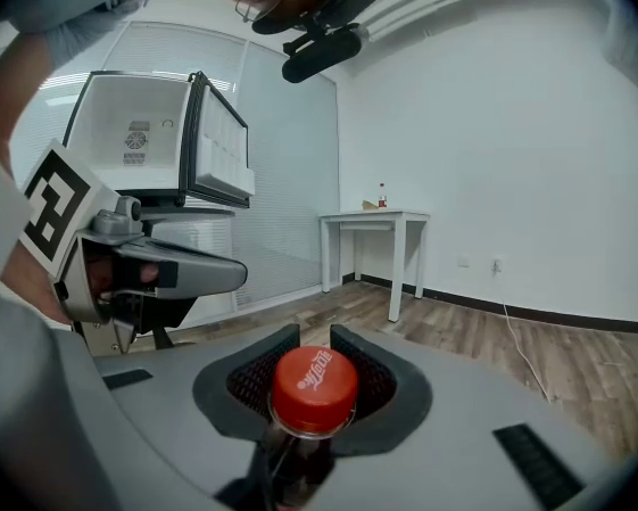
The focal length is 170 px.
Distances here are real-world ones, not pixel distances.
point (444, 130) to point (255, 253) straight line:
1855 millimeters.
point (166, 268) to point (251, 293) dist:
1311 millimeters.
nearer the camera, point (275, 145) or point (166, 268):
Point (166, 268).
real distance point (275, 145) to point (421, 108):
1366 millimeters.
